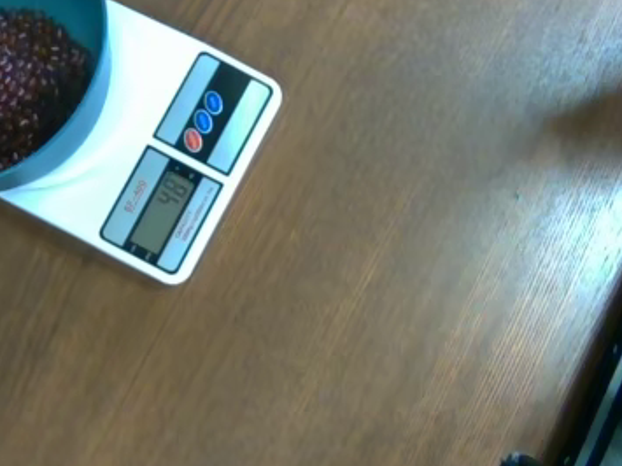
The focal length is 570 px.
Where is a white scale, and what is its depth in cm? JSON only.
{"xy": [139, 191], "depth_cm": 36.6}
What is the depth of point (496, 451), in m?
0.356
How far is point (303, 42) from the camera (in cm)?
39.9
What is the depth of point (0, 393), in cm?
37.2
